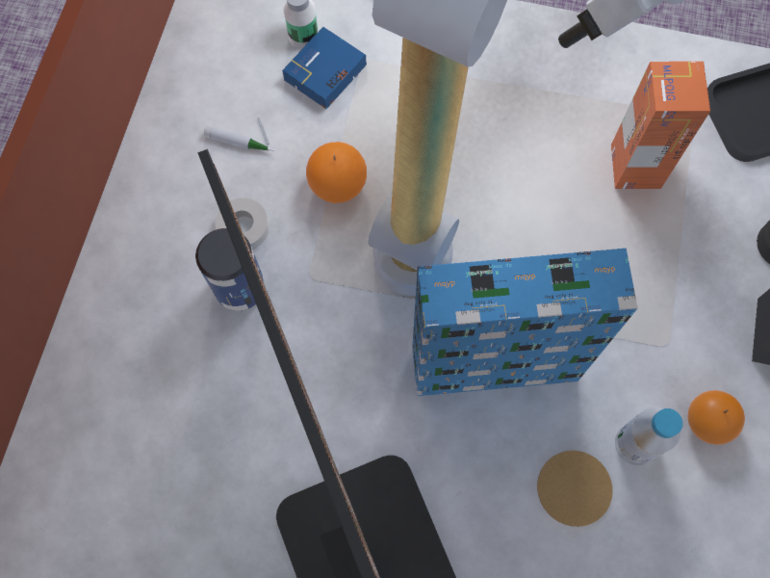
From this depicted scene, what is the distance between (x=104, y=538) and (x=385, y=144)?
615 mm

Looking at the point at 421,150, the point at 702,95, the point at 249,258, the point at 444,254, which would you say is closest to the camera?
the point at 249,258

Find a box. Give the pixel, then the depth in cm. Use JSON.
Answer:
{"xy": [324, 67], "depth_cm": 124.2}

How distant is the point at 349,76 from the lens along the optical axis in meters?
1.248

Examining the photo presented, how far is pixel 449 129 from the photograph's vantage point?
0.844 m

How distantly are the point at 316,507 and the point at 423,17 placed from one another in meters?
0.609

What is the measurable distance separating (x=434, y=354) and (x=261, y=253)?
0.348 m

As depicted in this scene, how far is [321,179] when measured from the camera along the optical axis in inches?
45.10

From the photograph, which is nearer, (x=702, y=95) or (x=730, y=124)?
(x=702, y=95)

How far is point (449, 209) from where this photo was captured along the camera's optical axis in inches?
47.22

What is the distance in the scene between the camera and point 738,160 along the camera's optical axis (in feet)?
4.000

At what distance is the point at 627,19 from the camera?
29.35 inches

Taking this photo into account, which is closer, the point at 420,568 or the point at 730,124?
the point at 420,568

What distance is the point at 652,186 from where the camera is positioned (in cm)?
119.9

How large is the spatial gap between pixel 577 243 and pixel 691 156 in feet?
0.678

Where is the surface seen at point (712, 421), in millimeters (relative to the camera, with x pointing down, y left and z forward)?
(154, -380, 1048)

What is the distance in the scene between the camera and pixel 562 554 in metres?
1.055

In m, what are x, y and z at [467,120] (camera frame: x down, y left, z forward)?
(-0.231, -0.113, 1.243)
